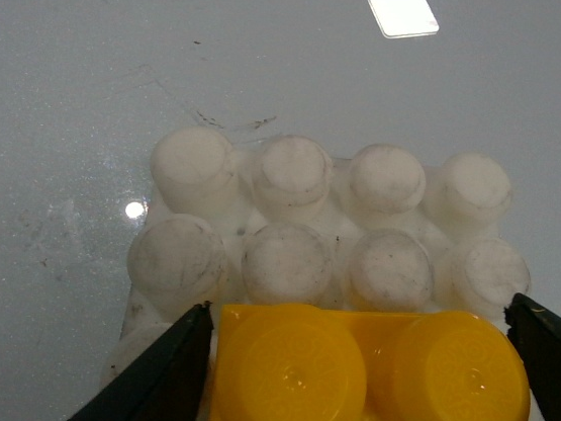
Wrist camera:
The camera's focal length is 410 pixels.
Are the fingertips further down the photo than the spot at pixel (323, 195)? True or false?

True.

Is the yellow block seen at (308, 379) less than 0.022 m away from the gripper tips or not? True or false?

False.

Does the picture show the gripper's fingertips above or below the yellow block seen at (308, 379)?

Above.

